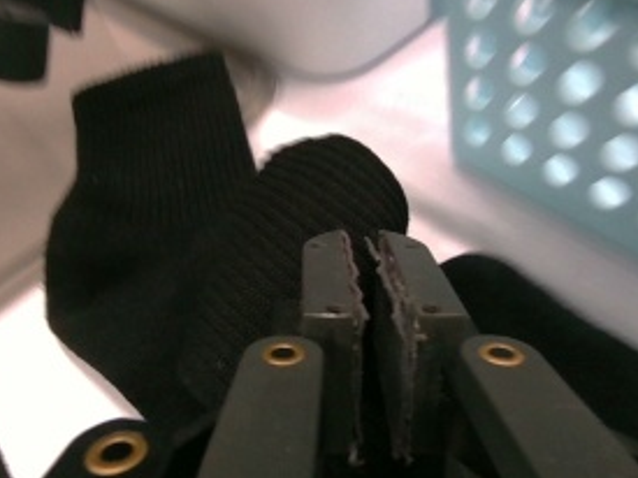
Q: What is the depth value of point column 105, row 219?
A: 18.3 centimetres.
Q: Could you work out the distance between point column 59, row 82 and point column 138, row 279?
A: 17.1 centimetres.
Q: Let me know how far beyond point column 138, row 279 point column 233, row 22 sits along the viewing direction.
A: 7.4 centimetres.
